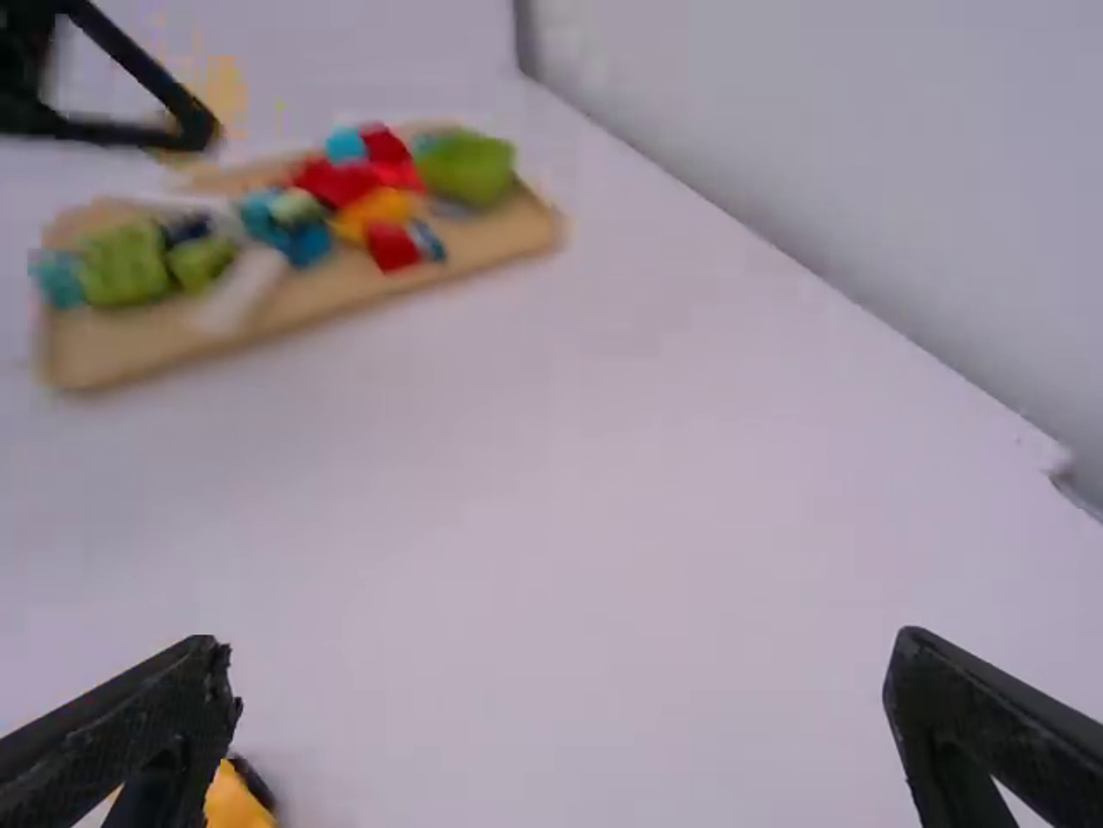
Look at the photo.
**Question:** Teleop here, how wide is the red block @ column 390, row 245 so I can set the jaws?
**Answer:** About 3.1 centimetres

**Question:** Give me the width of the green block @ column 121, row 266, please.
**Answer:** About 6.0 centimetres

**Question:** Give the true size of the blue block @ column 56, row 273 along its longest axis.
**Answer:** About 4.4 centimetres

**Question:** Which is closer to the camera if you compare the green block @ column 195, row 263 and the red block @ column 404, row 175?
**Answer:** The green block

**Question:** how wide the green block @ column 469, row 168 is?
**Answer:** About 7.8 centimetres

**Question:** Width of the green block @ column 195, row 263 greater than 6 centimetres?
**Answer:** No

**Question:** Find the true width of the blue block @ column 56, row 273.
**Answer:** About 2.9 centimetres

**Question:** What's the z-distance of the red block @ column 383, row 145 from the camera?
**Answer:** About 62.9 centimetres

